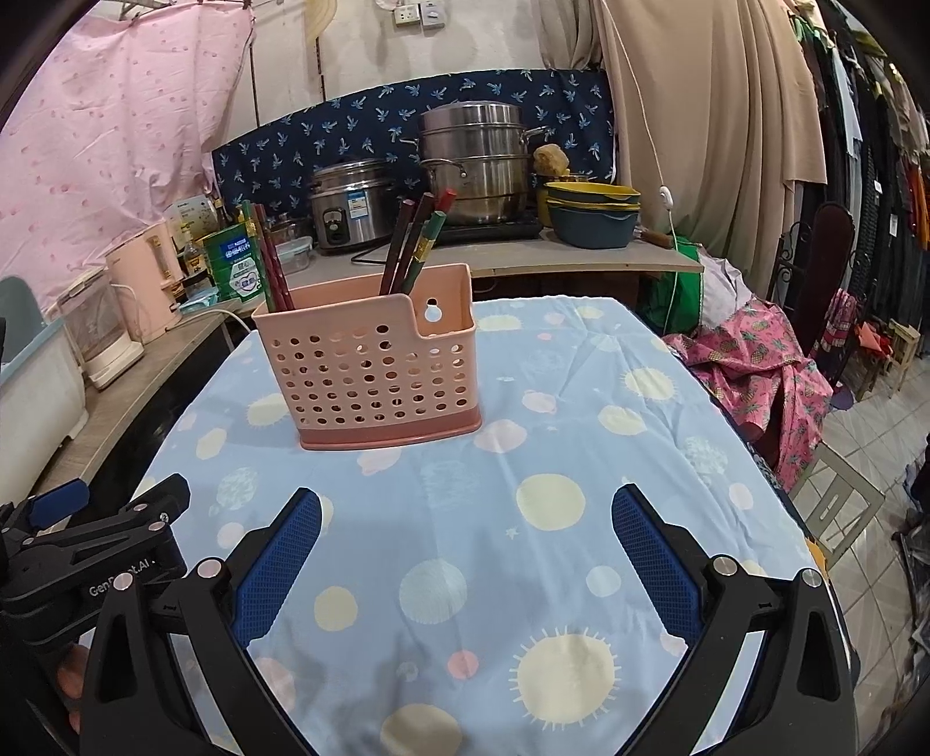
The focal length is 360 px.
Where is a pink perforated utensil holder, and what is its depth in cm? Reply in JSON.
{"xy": [369, 371], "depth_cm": 29.0}
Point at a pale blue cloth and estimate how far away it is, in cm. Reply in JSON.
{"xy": [434, 560], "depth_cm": 23.6}
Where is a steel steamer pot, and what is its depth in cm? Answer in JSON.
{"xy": [472, 145], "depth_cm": 69.9}
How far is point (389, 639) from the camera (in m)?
0.188
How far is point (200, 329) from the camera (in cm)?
55.3
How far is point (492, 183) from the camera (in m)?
0.764
